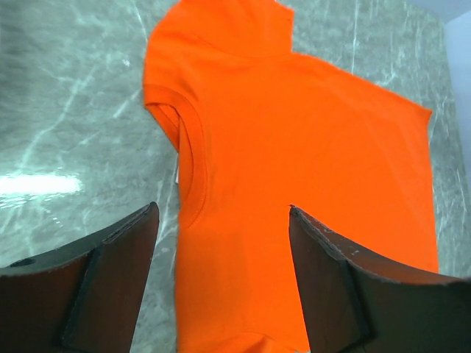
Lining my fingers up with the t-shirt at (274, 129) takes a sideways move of 5.9 cm to the right.
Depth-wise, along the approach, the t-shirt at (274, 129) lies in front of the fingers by 23.5 cm.
